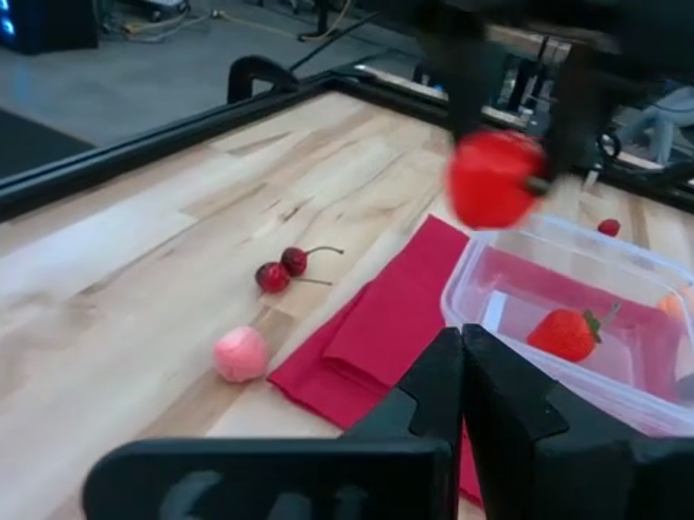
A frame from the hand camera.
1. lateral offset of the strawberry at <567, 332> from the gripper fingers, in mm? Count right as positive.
91
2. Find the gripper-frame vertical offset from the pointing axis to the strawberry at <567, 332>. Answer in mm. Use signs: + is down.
95
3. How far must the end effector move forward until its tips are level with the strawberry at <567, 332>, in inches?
7.2
